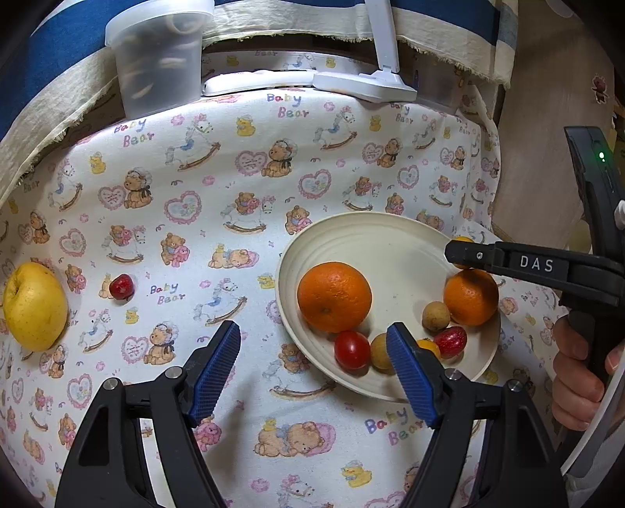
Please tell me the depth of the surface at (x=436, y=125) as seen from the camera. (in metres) 0.242 m
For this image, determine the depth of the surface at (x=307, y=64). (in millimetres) 235 mm
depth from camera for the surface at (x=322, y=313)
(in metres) 0.148 m
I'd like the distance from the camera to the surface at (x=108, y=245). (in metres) 0.174 m
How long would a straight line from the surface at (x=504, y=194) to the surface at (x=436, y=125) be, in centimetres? 19.1 cm
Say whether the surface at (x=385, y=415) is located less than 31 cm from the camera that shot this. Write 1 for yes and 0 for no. 1
